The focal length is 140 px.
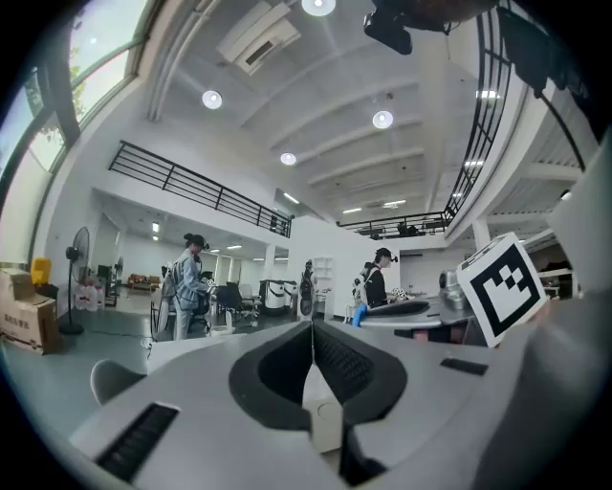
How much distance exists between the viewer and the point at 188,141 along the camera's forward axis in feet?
9.523

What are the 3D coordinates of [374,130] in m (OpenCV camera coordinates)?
(2.273, -3.969, 3.883)

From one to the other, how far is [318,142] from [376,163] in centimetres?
242.8

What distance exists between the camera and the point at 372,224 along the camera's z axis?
18.865ft

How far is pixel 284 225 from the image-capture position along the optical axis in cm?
610.9

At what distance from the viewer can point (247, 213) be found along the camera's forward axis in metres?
4.596

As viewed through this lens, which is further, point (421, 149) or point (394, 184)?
point (394, 184)

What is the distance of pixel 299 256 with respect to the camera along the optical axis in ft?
16.772

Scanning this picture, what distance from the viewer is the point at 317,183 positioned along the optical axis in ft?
21.934

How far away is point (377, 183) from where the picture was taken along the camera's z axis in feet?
20.080

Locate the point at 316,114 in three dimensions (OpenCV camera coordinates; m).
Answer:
(0.298, -4.240, 3.655)

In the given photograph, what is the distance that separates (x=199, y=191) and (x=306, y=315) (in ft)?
14.430

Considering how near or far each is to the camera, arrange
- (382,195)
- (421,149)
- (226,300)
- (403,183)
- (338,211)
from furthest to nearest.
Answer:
(338,211), (382,195), (403,183), (421,149), (226,300)

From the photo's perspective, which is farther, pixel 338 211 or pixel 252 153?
pixel 338 211

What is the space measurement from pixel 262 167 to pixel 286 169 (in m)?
1.229

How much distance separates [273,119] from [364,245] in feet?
16.684

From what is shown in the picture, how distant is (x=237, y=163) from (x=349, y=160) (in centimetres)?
434.5

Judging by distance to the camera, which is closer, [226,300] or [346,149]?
[226,300]

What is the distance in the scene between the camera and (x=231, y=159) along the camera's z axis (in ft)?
13.379

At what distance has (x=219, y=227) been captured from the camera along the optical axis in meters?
3.665

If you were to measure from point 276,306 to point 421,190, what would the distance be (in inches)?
329.11

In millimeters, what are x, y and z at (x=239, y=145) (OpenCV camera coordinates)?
(-2411, -3578, 4228)

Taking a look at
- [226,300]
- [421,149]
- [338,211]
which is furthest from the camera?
[338,211]
